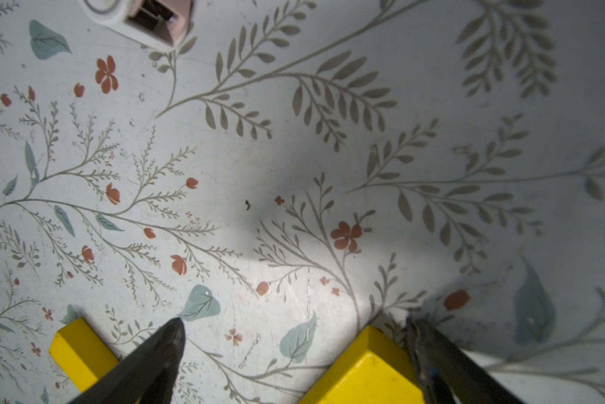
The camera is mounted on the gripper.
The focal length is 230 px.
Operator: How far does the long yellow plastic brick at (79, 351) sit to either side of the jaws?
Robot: 153 mm to the left
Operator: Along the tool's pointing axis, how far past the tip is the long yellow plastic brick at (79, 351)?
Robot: about 33 mm
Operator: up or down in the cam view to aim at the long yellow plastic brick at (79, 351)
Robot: down
